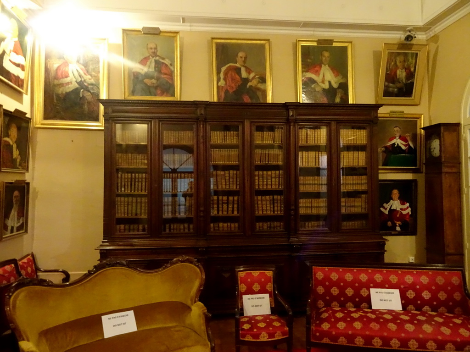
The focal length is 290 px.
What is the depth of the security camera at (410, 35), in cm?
430.5
